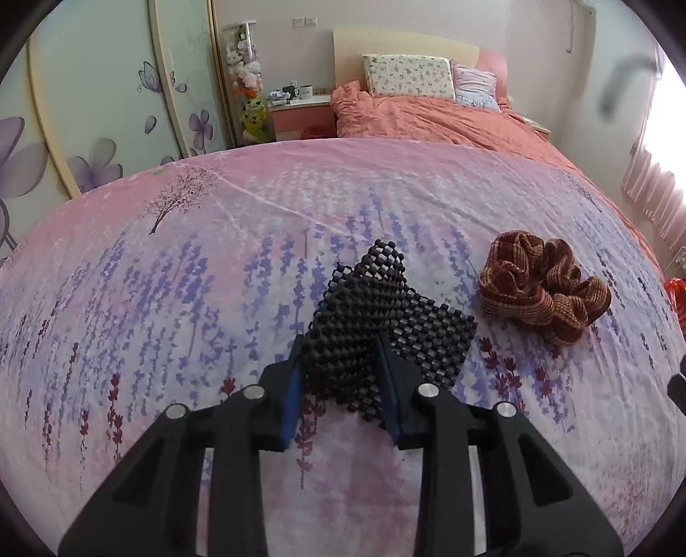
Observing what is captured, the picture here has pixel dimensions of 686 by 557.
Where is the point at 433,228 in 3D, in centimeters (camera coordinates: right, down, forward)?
(7.2, -4.0, 19.5)

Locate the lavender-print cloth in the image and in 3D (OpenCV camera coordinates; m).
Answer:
(171, 266), at (-0.134, -0.011, 0.176)

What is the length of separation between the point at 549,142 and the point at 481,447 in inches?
82.86

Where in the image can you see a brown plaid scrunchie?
(542,284)

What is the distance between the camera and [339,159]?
275mm

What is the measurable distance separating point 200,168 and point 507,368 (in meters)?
0.376

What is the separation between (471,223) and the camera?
20.1 cm

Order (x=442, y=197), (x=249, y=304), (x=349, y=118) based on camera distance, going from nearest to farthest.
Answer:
(x=249, y=304), (x=442, y=197), (x=349, y=118)

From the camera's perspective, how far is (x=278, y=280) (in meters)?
0.165

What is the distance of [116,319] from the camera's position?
0.472 feet

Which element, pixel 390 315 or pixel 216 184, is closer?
pixel 390 315

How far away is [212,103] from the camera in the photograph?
144.3cm

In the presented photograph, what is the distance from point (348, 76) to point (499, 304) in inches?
83.11

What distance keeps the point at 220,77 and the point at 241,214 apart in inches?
84.91

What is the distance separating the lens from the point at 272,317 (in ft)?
0.485

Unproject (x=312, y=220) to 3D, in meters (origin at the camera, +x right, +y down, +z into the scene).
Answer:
(-0.023, -0.046, 0.201)

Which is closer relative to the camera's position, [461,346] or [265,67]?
[461,346]

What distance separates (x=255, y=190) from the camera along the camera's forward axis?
0.237 meters

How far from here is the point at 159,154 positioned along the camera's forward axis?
3.215ft
